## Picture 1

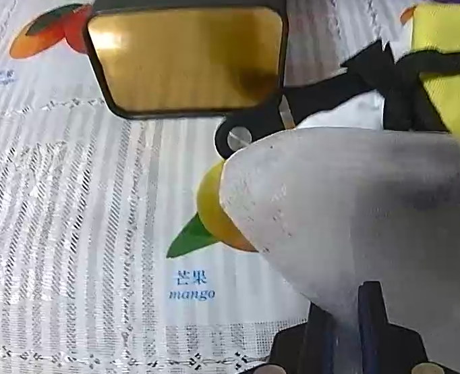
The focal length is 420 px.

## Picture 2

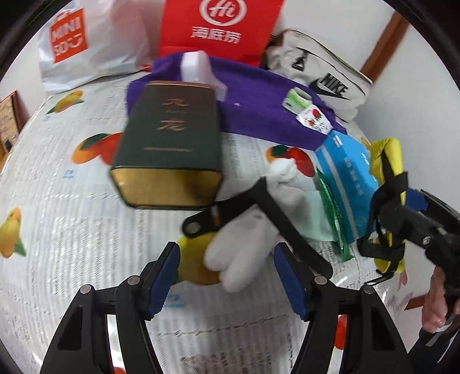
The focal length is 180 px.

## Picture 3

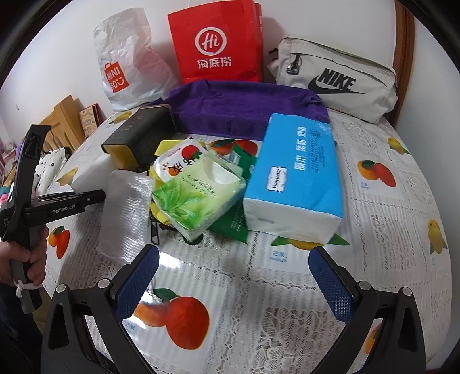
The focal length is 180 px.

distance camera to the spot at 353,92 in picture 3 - 0.30 m
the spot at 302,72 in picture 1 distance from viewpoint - 0.20 m
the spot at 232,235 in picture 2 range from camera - 0.13 m
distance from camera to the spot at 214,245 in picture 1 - 0.16 m
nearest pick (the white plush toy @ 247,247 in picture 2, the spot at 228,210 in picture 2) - The white plush toy @ 247,247 in picture 2
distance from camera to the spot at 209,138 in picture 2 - 0.12 m
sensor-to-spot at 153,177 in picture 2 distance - 0.11 m
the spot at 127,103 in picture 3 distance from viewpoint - 0.43 m
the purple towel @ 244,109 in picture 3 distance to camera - 0.35 m
